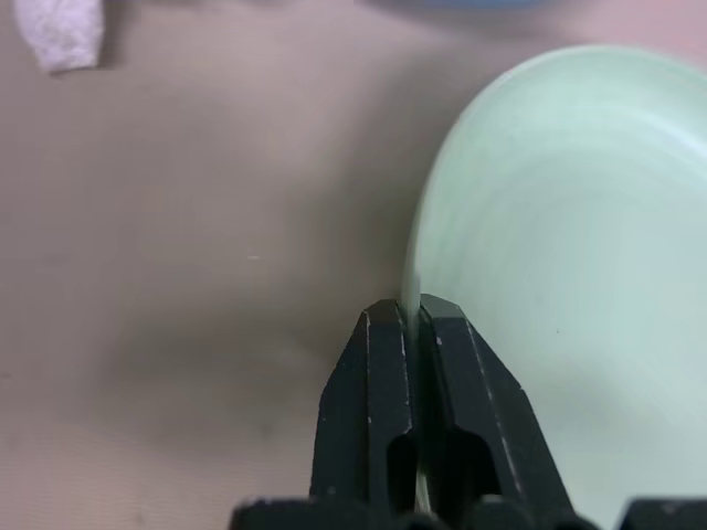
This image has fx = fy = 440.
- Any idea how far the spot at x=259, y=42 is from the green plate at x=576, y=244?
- Approx. 113 mm.
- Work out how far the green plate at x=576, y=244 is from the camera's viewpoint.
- Approx. 135 mm.
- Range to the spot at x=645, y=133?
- Approx. 154 mm.
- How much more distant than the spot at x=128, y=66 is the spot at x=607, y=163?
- Approx. 38 mm.
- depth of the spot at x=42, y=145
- Approx. 102 mm.
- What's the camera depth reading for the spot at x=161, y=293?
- Approx. 105 mm.
